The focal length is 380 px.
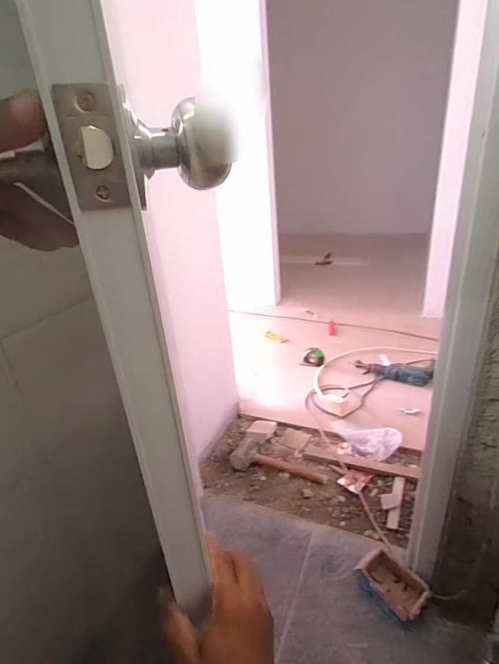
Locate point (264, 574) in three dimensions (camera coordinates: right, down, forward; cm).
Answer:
(3.7, 60.4, 94.7)

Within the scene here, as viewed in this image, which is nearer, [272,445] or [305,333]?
[272,445]

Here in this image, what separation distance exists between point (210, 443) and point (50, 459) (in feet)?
2.07

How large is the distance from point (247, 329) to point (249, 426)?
77.2 centimetres

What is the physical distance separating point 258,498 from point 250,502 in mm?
27

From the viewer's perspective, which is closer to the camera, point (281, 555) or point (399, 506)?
point (281, 555)

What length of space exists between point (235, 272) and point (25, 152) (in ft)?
7.32

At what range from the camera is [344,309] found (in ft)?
8.87

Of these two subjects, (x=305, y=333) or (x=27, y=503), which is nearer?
(x=27, y=503)

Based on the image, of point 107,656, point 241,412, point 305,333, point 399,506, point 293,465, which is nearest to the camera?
point 107,656

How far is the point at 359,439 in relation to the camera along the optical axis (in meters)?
1.32

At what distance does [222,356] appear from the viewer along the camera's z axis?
1.32 m

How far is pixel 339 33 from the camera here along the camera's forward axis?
90.67 inches

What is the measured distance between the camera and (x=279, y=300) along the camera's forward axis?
2.48 meters

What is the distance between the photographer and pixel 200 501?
1157 mm

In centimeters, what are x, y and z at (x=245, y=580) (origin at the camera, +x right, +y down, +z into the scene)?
(-0.4, 23.7, 36.3)

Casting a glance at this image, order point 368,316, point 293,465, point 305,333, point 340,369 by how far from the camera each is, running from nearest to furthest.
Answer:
point 293,465, point 340,369, point 305,333, point 368,316

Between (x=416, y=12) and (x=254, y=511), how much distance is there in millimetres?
2470

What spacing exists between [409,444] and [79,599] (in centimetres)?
103.0

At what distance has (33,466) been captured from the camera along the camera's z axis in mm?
693

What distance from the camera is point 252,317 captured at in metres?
2.19

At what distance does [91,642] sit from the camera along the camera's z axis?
0.77 m

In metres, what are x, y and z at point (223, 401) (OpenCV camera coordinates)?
(-0.089, 0.241, 1.329)
